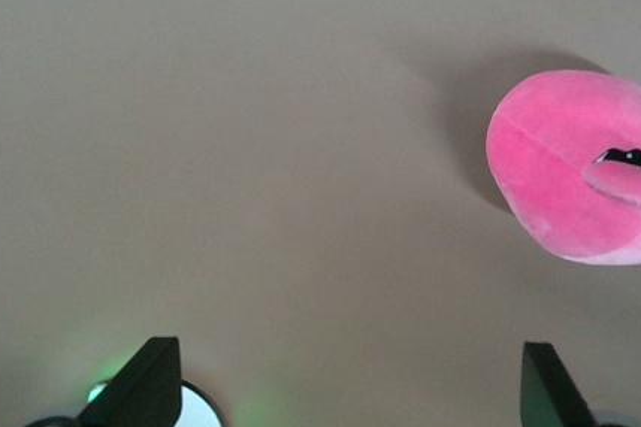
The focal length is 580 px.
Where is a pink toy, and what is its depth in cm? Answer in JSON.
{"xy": [601, 167], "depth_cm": 37.0}
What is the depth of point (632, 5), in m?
0.489
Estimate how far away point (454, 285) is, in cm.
58.3
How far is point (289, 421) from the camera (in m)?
0.652
